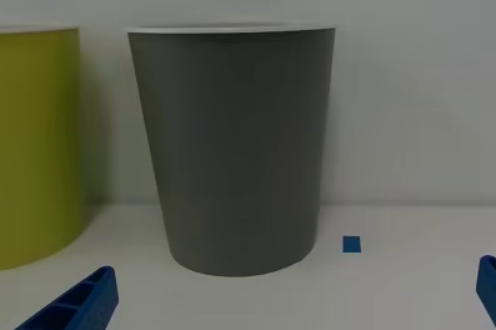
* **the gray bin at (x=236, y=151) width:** 16.2 cm
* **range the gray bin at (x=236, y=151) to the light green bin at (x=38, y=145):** 20.1 cm
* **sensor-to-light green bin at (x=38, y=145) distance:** 46.2 cm
